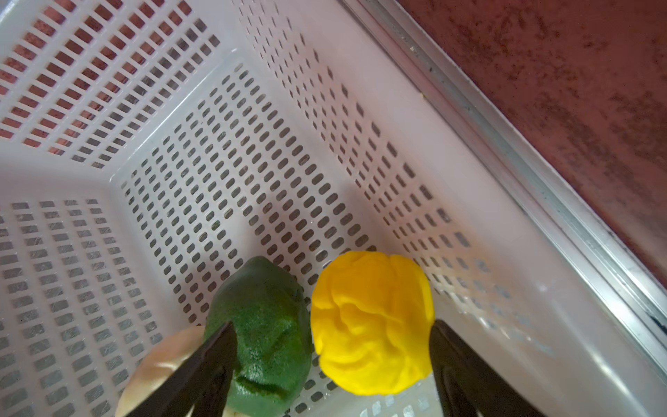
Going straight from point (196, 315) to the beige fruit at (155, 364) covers 61 mm.
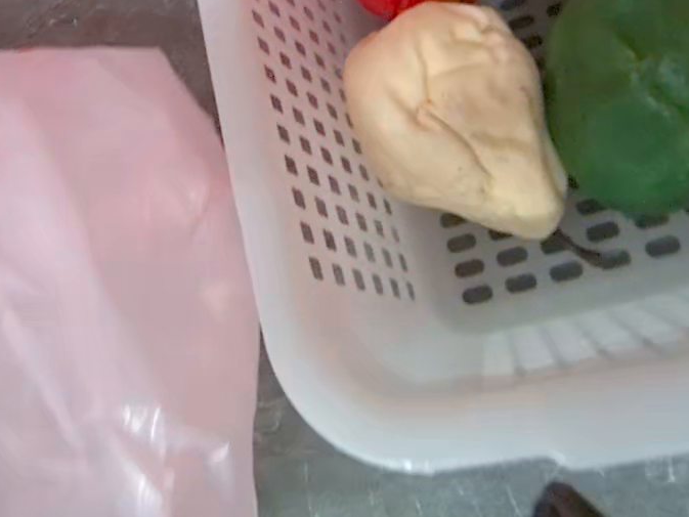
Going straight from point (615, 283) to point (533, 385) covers 106 mm.
